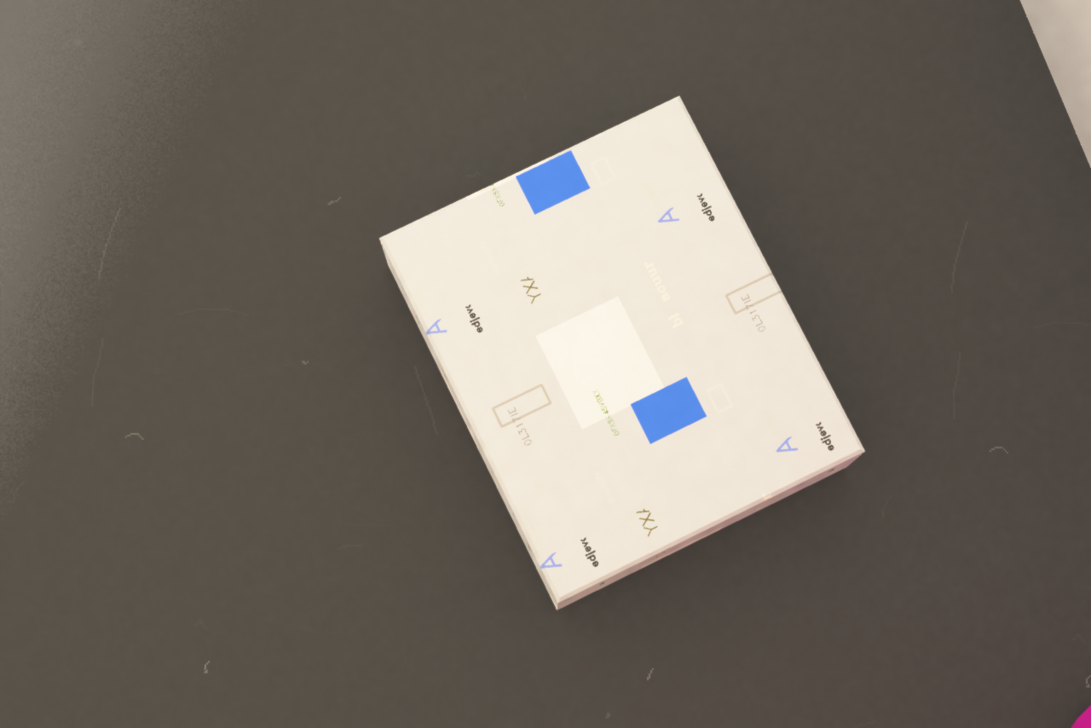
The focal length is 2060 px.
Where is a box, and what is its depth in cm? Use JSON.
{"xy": [620, 351], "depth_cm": 43.2}
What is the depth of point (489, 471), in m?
0.452
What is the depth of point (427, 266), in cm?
43.5
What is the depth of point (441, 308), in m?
0.433
